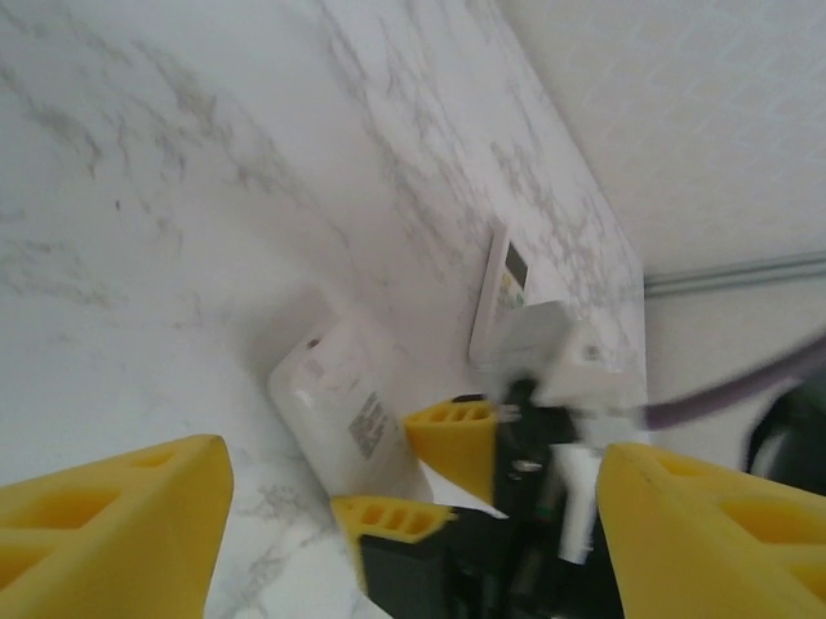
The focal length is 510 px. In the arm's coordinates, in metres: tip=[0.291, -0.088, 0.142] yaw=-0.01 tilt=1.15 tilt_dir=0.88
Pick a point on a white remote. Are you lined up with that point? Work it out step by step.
White remote: at (506, 276)
Going straight down, the gripper lands at: (101, 450)
Error right in the image ≈ 0.272 m
Error up in the image ≈ 0.135 m
Image right, in the arm's axes = (cos(yaw), sin(yaw)) = (cos(-0.01), sin(-0.01)) = (1.000, -0.010)
Image up, in the arm's axes = (-sin(yaw), cos(yaw)) = (0.010, 1.000)
Move = error right * image right + error up * image up = 0.272 * (1.000, -0.010) + 0.135 * (0.010, 1.000) = (0.273, 0.132) m
New position = tip + move = (0.291, -0.088) + (0.273, 0.132) = (0.564, 0.044) m
Distance to move = sqrt(0.273^2 + 0.132^2) = 0.303 m
Lined up (within 0.02 m)? 0.303 >= 0.02, so no
